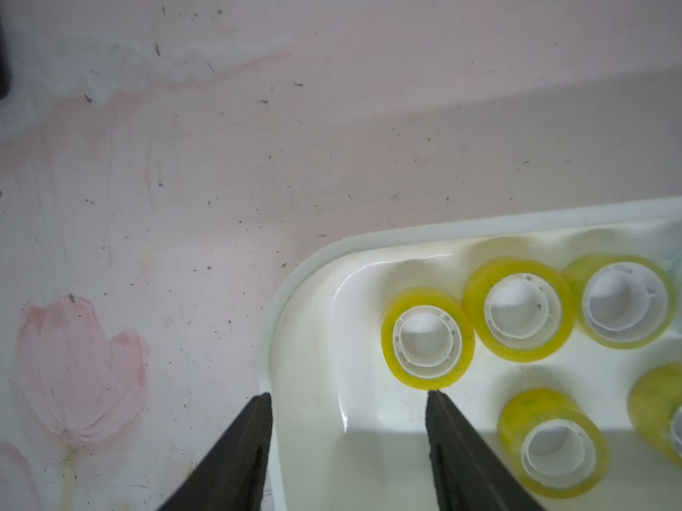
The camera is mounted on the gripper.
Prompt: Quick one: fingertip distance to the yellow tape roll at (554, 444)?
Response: 14.7 centimetres away.

